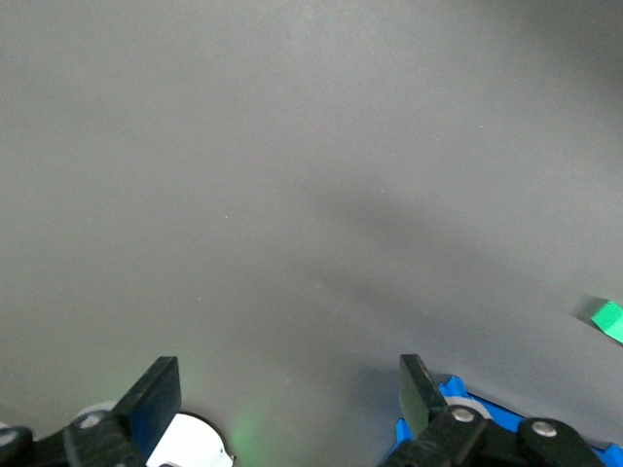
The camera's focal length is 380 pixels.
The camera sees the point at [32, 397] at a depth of 69cm.
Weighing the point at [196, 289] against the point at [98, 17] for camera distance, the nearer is the point at [98, 17].
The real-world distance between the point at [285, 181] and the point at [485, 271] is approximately 29cm.
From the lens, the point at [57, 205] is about 54cm away.
